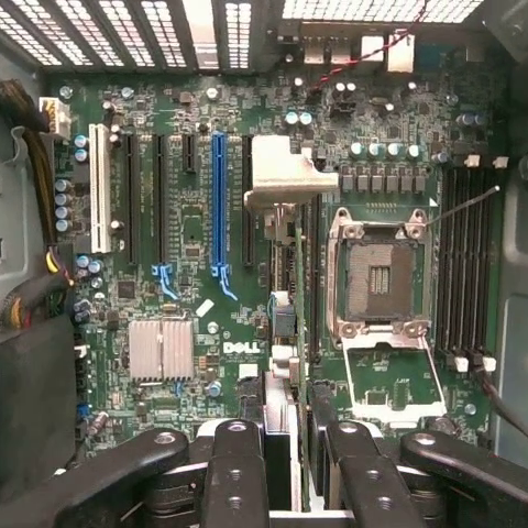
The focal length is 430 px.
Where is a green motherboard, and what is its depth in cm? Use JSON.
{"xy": [377, 134], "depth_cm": 30.7}
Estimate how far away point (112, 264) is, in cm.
30.6
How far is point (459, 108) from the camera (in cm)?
30.8
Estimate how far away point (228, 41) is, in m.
0.25
